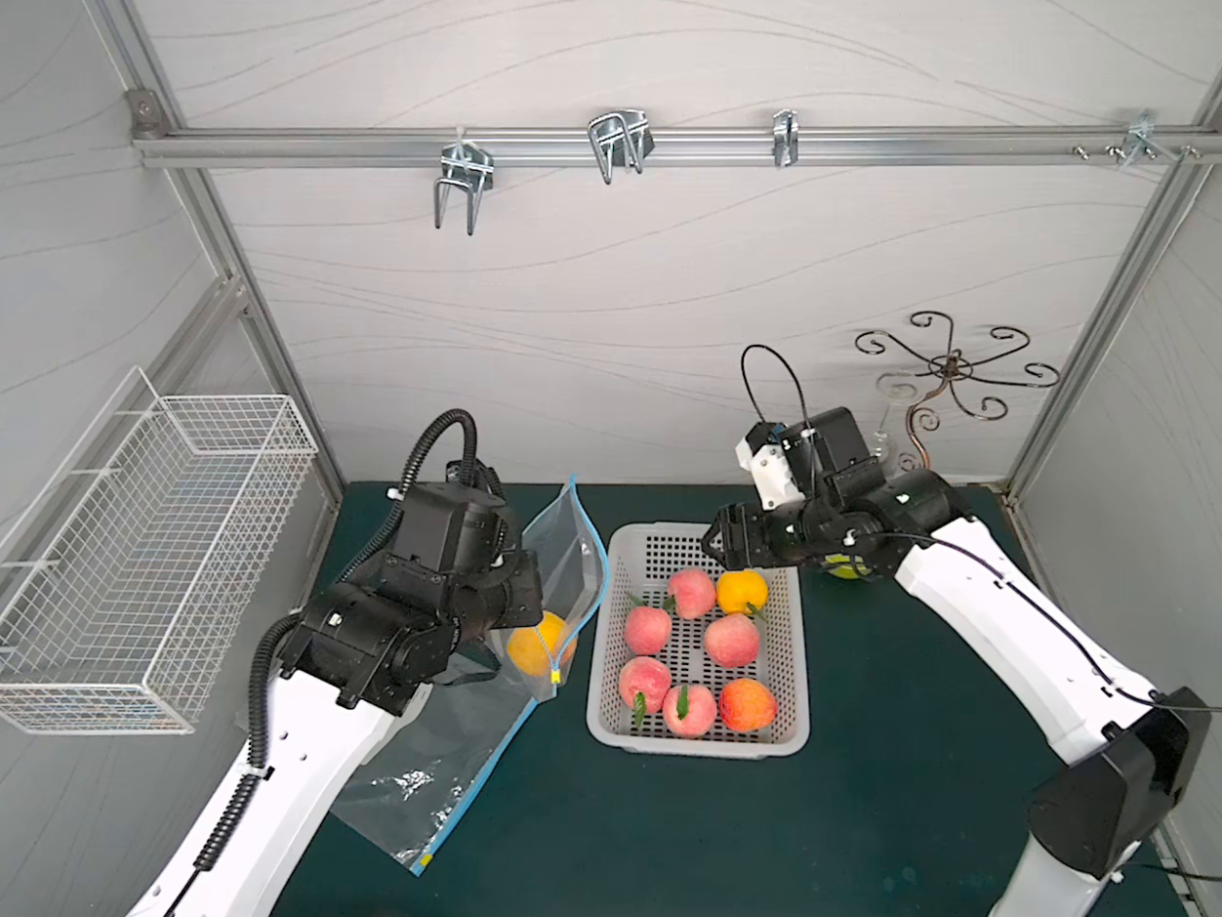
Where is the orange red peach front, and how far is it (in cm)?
(747, 705), 90.3 cm
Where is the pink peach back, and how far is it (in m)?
(692, 592), 1.016 m
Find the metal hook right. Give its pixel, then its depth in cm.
(1140, 137), 78.0 cm
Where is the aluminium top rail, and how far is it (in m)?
(1078, 146), 0.801 m
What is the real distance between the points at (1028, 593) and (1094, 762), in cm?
12.1
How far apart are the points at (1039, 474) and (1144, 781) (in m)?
0.890
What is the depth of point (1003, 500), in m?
1.244
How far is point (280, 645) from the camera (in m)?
0.446
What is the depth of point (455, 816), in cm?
86.7
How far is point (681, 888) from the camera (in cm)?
82.5
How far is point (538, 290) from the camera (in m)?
1.000
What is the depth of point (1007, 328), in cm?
97.8
